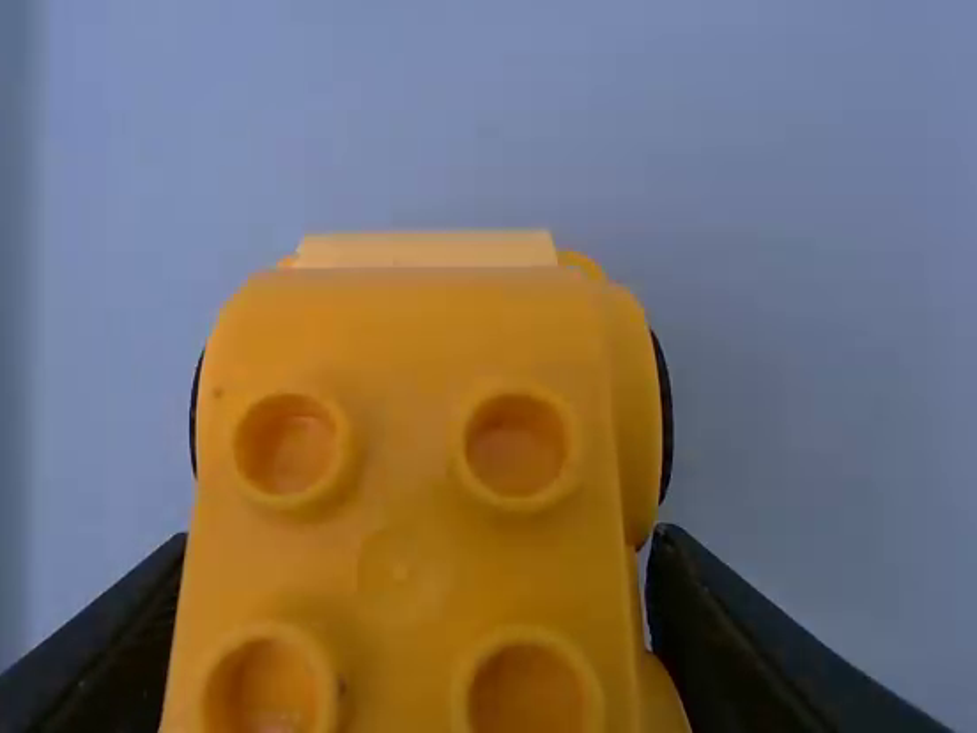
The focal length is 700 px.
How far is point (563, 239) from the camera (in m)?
0.13
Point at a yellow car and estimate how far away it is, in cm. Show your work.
Pixel: (418, 415)
Edges: (197, 482), (657, 482)
Apparent size = 657 − 197 = 460 px
True size ≈ 4.5 cm
Depth = focal length × true size / apparent size = 700 × 4.5 / 460 = 6.8 cm
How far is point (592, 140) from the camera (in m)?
0.13
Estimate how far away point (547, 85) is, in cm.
13.6
